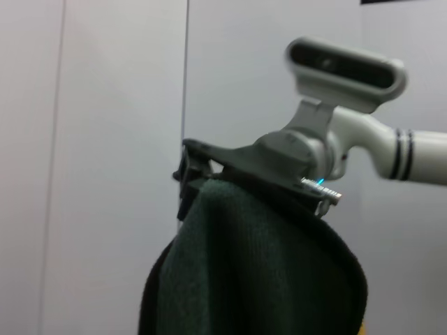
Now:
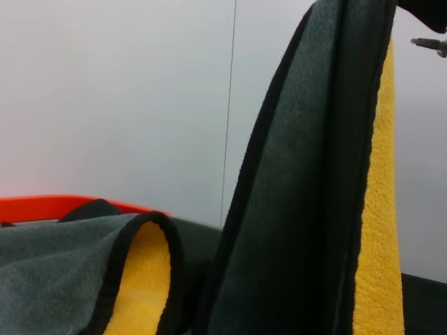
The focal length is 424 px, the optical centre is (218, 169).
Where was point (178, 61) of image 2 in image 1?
out of view
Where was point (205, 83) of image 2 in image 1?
[21, 152]
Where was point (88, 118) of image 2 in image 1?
out of view
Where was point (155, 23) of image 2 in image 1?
out of view
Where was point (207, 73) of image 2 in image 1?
[24, 142]
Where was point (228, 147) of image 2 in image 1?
[52, 225]
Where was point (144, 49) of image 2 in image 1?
out of view
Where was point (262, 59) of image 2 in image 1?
[96, 130]
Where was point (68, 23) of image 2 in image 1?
out of view
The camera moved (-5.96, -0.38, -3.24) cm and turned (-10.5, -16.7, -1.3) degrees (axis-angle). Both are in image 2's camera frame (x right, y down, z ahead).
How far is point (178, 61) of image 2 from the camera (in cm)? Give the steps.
Same point in image 1: out of view, so can't triangulate
Depth ≈ 54.1 cm
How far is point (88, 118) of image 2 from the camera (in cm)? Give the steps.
Same point in image 1: out of view, so can't triangulate
Depth ≈ 45.9 cm
